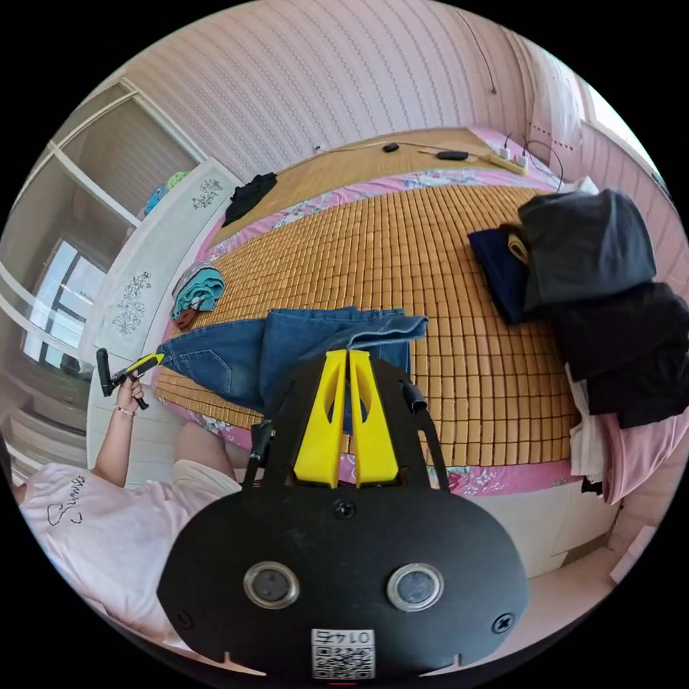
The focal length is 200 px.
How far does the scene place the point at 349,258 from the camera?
1.927 feet

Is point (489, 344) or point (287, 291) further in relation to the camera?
point (287, 291)

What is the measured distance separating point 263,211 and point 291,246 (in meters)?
0.680

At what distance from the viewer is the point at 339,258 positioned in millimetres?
605

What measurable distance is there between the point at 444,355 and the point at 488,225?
1.455 feet

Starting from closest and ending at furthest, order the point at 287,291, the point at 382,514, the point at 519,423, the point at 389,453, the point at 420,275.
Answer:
the point at 382,514
the point at 389,453
the point at 519,423
the point at 420,275
the point at 287,291

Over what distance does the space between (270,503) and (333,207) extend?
0.968m

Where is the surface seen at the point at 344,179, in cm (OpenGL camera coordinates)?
(-1.1, 90.4, -83.6)

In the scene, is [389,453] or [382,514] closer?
[382,514]

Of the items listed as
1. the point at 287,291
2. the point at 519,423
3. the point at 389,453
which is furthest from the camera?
the point at 287,291

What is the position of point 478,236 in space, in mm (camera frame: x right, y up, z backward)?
(326, 285, -389)

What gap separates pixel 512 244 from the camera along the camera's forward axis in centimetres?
31.2

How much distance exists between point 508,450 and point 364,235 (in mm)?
697

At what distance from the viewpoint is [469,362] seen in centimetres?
35.8

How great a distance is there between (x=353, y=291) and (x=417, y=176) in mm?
658

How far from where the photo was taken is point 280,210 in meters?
0.955

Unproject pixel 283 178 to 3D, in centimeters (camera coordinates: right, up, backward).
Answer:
(-51.6, 141.2, -123.8)

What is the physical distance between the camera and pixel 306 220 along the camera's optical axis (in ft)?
2.572

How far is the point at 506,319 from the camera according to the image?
1.090ft

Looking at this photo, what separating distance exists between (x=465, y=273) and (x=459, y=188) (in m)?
0.449

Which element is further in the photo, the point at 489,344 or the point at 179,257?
the point at 179,257

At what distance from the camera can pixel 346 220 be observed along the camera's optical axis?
673 millimetres

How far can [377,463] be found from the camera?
6.2 centimetres
